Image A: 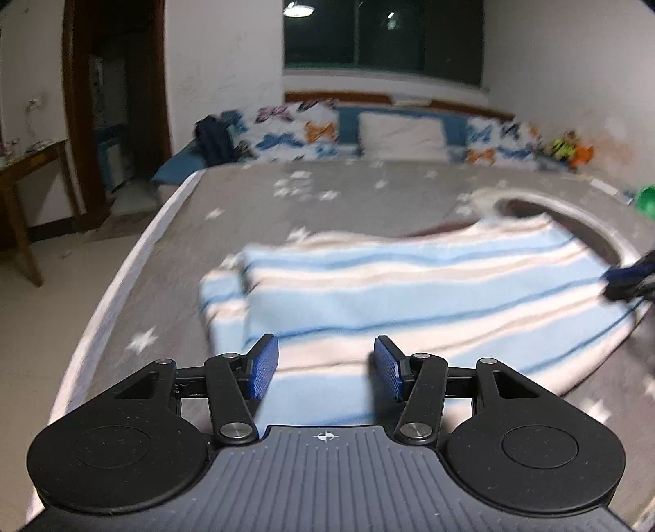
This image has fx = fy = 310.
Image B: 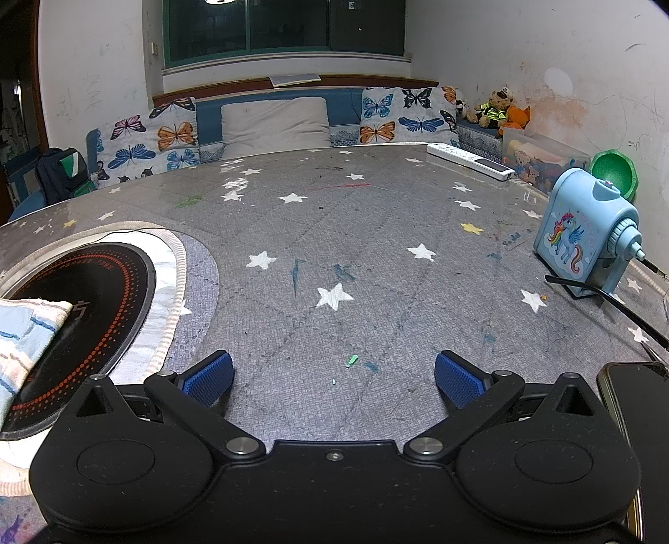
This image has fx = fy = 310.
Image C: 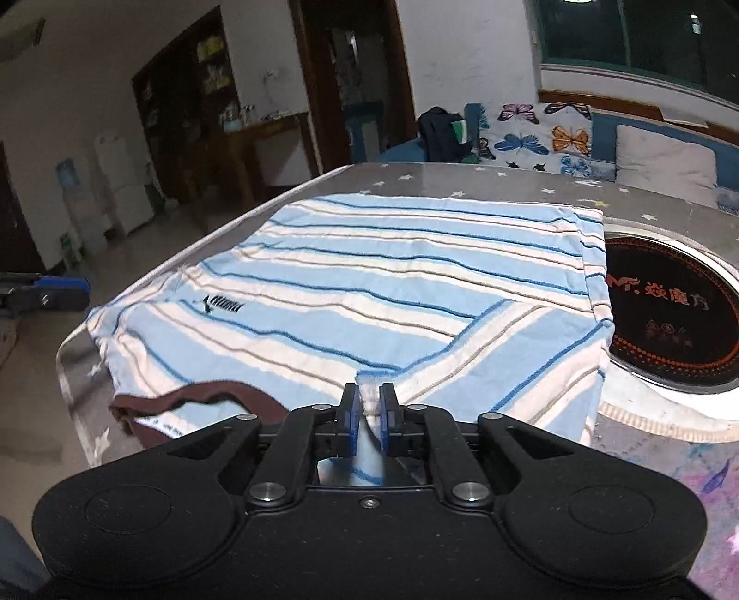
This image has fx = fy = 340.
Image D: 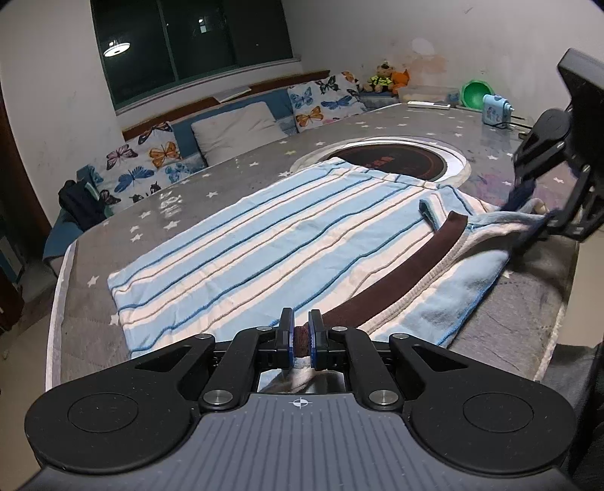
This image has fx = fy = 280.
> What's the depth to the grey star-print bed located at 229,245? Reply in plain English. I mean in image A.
The camera depth at the grey star-print bed located at 229,245 is 299mm.
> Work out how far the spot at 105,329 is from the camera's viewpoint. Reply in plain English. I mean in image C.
The z-distance from the camera to the spot at 105,329 is 289mm.
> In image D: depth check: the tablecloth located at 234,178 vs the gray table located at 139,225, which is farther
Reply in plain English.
In terms of distance to the camera, between the tablecloth located at 234,178 and the gray table located at 139,225 the larger belongs to the tablecloth.
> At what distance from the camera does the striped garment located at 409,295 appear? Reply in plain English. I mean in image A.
The striped garment located at 409,295 lies at roughly 206mm from the camera.
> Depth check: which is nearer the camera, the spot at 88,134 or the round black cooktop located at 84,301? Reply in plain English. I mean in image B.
When the spot at 88,134 and the round black cooktop located at 84,301 are compared by distance to the camera, the closer is the round black cooktop located at 84,301.
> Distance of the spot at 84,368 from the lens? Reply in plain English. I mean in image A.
The spot at 84,368 is at a depth of 157mm.
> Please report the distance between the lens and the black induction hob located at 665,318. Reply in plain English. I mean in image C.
Looking through the camera, the black induction hob located at 665,318 is about 199mm away.
